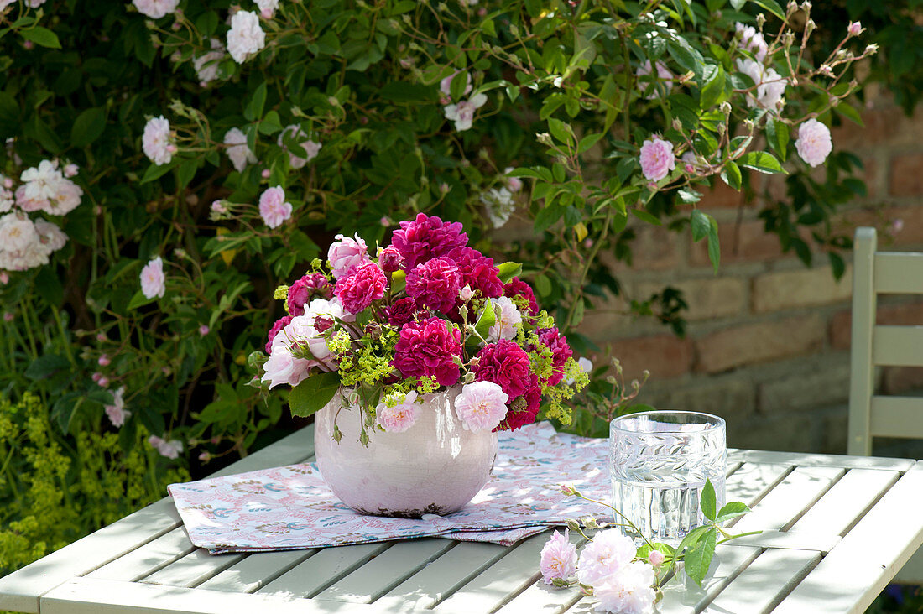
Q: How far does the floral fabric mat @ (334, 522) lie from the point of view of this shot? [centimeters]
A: Approx. 140.8 cm.
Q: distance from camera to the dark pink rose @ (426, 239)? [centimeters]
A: Approx. 139.3 cm.
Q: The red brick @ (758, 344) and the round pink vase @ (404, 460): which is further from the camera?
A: The red brick.
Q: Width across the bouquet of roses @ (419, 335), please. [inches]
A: Approx. 9.0 in.
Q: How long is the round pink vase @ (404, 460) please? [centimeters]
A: Approx. 14.0 cm.
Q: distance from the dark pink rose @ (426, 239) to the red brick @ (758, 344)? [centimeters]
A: Approx. 142.2 cm.
